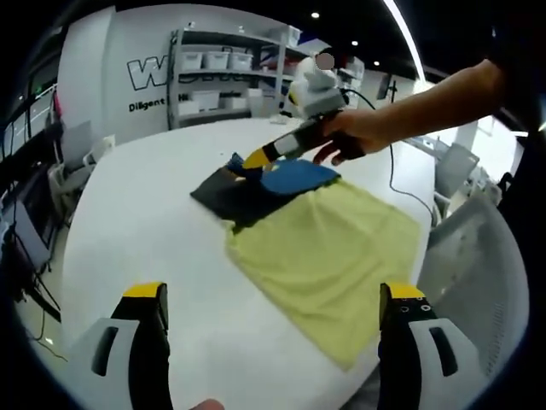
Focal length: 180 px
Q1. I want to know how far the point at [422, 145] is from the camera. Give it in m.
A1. 2.305 meters.

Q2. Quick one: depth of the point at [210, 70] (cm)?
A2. 155.4 centimeters.

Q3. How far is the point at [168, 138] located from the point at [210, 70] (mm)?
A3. 1518 millimeters.

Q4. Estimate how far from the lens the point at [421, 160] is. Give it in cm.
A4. 95.0 centimeters.

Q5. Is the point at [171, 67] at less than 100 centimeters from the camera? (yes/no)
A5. No.

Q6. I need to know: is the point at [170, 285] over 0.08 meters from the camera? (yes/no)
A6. Yes.

